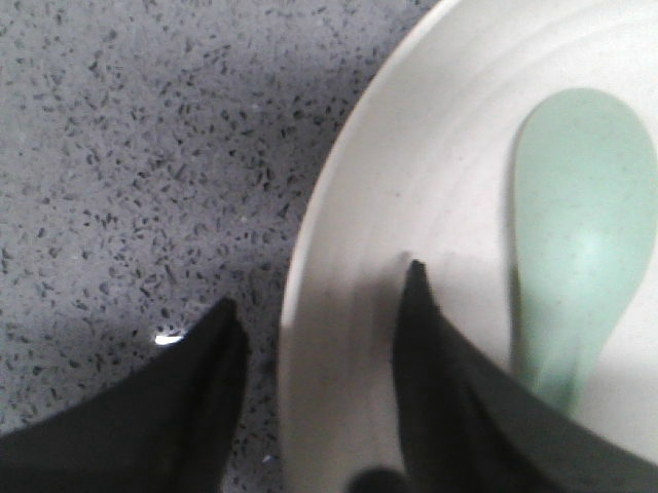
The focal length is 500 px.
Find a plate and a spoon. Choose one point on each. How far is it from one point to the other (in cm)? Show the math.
Plate: at (412, 185), depth ≈ 12.6 cm
Spoon: at (586, 202), depth ≈ 12.8 cm
Offset in the image plane ≈ 4.4 cm
Depth offset = 12.8 − 12.6 = 0.2 cm
Distance = √(offset in the image plane² + depth offset²) = √(4.4² + 0.2²) = 4.4 cm
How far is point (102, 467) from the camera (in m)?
0.061
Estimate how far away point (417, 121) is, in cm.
12.1
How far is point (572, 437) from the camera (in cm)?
7.1
